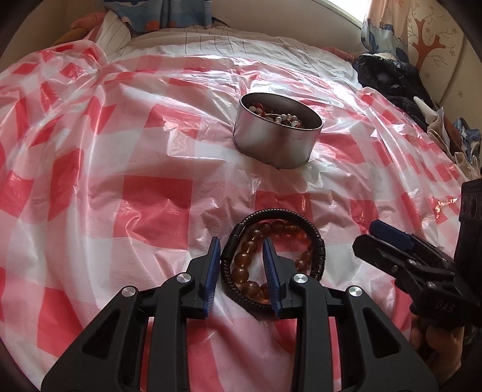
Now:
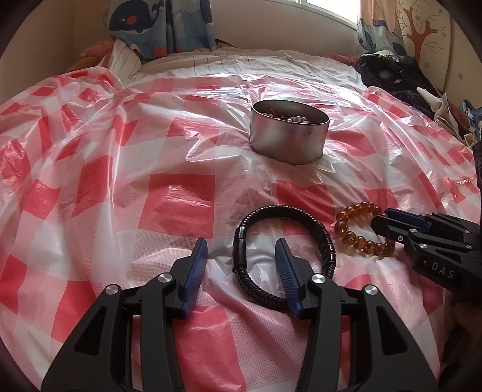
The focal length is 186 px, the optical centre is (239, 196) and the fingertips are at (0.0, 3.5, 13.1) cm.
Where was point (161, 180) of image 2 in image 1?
[136, 182]
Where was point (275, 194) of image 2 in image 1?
[253, 206]
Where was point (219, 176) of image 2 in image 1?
[197, 180]
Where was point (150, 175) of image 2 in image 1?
[124, 176]
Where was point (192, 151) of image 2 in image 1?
[170, 145]
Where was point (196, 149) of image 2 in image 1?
[175, 144]
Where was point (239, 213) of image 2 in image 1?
[214, 224]
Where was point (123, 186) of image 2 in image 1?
[96, 185]
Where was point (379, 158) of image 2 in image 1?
[368, 167]
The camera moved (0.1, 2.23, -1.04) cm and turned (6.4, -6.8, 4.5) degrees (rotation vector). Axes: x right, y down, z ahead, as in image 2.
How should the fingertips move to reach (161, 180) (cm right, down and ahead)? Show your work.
Match in image 1: (136, 182)
Lens distortion: large, but it has little effect on this depth
Without the rotation = (136, 182) rotated by (-6.4, 6.8, -4.5) degrees = (163, 210)
Parallax in y = 210 - 180 = 30 px
Pixels from centre = 210 - 196 = 14 px
Depth = (focal length · move down - pixels from centre · move ahead) / parallax = (186 · 2.23 - 14 · (-1.04)) / 30 = (414.78 - (-14.56)) / 30 = 429.34 / 30 = 14.3 cm
Right of the camera ≈ -6.4 cm
Down from the camera ≈ -1.3 cm
From the fingertips = (right, down, depth) - fingertips = (-6.4, -1.3, 14.3) - (0.0, 3.5, 13.1) = (-6.4, -4.8, 1.2) cm
Between the fingers? no
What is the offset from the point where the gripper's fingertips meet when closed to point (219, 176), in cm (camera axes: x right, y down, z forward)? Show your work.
Match in image 1: (197, 180)
Lens distortion: small
Without the rotation = (197, 180) rotated by (-6.4, 6.8, -4.5) degrees = (219, 203)
Parallax in y = 203 - 176 = 27 px
Pixels from centre = 203 - 196 = 7 px
Depth = (focal length · move down - pixels from centre · move ahead) / parallax = (186 · 2.23 - 7 · (-1.04)) / 27 = (414.78 - (-7.28)) / 27 = 422.06 / 27 = 15.6 cm
Right of the camera = (x - centre x) · depth / focal length = (219 - 239) · 15.6 / 186 = -1.7 cm
Down from the camera = (y - centre y) · depth / focal length = (176 - 196) · 15.6 / 186 = -1.7 cm
From the fingertips = (right, down, depth) - fingertips = (-1.7, -1.7, 15.6) - (0.0, 3.5, 13.1) = (-1.7, -5.2, 2.5) cm
Between the fingers? no
